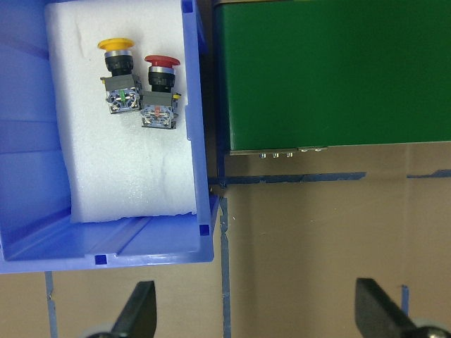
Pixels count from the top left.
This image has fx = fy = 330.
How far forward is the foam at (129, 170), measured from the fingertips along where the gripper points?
238 millimetres more.
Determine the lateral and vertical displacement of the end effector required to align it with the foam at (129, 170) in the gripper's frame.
To center the foam at (129, 170) on the tool axis, the gripper moves 133 millimetres left and 30 millimetres up.
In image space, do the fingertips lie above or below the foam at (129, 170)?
In the photo, the fingertips are below the foam at (129, 170).
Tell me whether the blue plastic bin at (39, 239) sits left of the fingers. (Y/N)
Y.
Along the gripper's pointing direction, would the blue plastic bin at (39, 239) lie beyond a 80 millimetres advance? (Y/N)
Y.
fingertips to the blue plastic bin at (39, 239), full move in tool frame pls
It's 216 millimetres left, 38 millimetres down and 187 millimetres forward in the gripper's frame.
